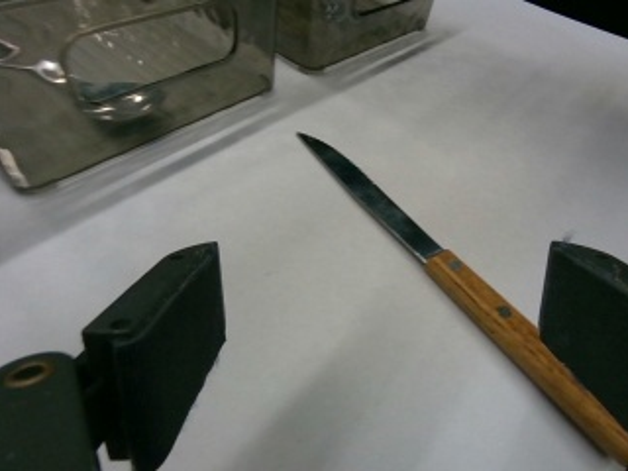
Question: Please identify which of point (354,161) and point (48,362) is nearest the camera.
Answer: point (48,362)

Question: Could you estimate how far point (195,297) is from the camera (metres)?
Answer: approx. 0.083 m

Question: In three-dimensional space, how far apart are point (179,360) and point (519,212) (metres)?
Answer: approx. 0.193 m

